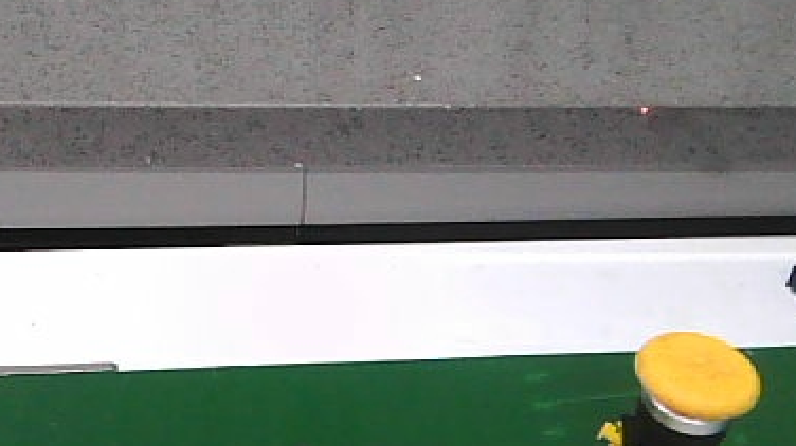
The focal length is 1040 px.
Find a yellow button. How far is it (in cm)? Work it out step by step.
Location: (693, 373)
Opposite edges: (638, 376), (756, 376)
Span in the image = 756 − 638 = 118 px
Actual span ≈ 3.8 cm
Depth = focal length × actual span ÷ span in the image = 1040 × 3.8 ÷ 118 = 33.5 cm
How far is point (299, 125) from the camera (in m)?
0.567
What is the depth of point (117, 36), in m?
0.610
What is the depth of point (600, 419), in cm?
42.1
